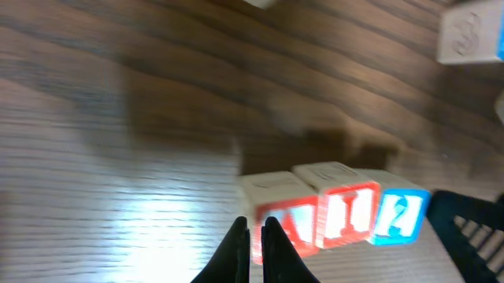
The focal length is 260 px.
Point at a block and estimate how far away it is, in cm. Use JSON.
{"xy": [347, 189], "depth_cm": 11.1}
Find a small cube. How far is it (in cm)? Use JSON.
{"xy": [405, 200], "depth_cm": 12.2}
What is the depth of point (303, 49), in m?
0.122
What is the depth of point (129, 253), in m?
0.120
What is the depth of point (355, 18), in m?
0.126
